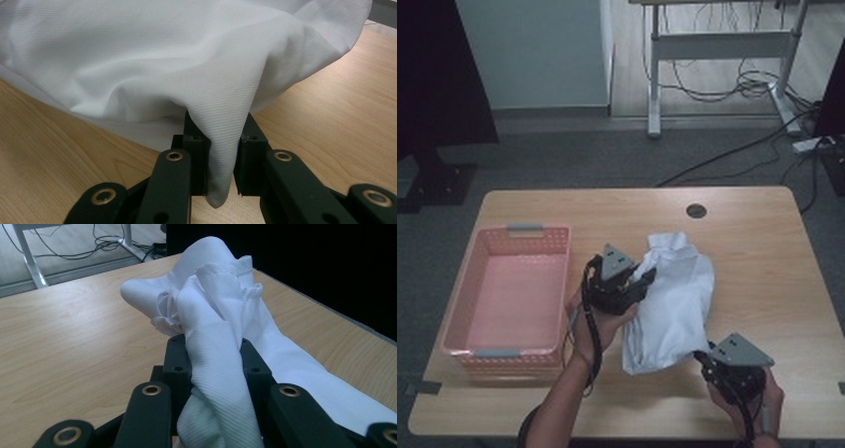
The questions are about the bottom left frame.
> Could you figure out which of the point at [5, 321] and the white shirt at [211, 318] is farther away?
The point at [5, 321]
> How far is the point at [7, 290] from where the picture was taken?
137.8 cm
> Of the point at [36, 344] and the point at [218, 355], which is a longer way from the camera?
The point at [36, 344]
